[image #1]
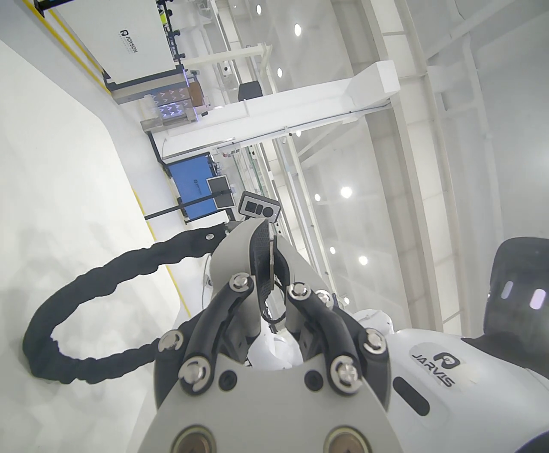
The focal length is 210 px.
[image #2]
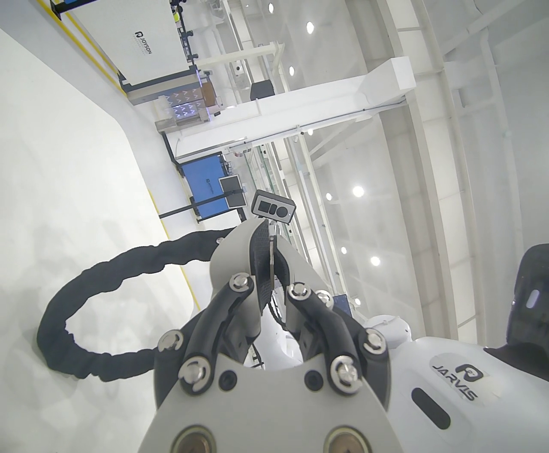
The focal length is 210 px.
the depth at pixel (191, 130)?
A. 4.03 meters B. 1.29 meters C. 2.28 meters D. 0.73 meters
A
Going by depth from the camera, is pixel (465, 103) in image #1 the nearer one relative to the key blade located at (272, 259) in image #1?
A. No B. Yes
A
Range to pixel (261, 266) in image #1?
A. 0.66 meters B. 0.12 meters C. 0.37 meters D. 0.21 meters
B
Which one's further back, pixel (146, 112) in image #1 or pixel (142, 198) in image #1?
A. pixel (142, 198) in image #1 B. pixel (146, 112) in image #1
B
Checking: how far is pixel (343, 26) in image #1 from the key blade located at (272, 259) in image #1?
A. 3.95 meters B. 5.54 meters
B
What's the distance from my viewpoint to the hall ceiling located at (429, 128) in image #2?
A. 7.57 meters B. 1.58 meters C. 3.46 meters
C
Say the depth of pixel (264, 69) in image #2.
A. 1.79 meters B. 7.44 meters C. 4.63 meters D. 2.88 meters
C
